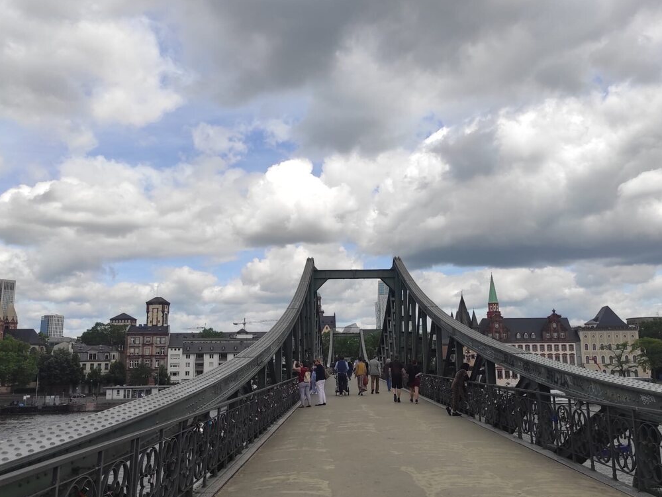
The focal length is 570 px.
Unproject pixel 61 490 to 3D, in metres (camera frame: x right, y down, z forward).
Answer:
(-1.29, 1.17, 2.76)

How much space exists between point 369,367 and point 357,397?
262 centimetres

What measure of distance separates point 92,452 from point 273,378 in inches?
363

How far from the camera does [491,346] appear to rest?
382 inches

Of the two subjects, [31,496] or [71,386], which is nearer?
[31,496]

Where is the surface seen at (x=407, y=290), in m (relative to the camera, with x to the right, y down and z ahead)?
(2.85, 1.59, 20.96)

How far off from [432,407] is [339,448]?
613 cm

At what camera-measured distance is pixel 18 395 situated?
63390mm

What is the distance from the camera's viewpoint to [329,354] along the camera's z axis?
46.8 metres

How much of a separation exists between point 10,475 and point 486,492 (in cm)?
360

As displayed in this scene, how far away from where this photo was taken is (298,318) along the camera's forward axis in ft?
58.9

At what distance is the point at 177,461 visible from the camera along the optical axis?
428 centimetres

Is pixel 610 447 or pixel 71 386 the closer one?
pixel 610 447

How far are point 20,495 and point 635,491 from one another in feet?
15.0

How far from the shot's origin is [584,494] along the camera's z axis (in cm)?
454

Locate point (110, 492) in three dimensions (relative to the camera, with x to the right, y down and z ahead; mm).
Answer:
(-1256, 1395, 3263)

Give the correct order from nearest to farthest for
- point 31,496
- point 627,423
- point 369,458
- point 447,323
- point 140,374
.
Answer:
point 31,496, point 627,423, point 369,458, point 447,323, point 140,374

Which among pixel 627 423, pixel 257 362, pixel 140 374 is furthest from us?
pixel 140 374

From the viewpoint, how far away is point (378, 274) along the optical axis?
2450 cm

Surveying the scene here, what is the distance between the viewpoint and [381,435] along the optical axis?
26.4ft

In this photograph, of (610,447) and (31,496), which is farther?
(610,447)

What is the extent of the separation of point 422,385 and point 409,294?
172 inches

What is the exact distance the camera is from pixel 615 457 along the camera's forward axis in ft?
16.5
